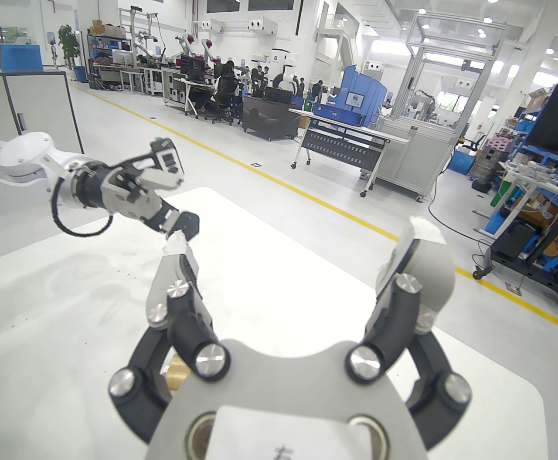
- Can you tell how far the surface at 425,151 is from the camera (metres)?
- 2.540 m.
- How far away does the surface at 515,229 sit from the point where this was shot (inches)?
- 57.7 in.
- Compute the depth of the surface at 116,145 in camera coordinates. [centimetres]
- 257.8 cm.
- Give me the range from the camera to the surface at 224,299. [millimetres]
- 402 mm.
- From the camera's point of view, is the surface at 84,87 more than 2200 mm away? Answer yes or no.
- Yes.
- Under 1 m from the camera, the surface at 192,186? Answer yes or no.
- No.
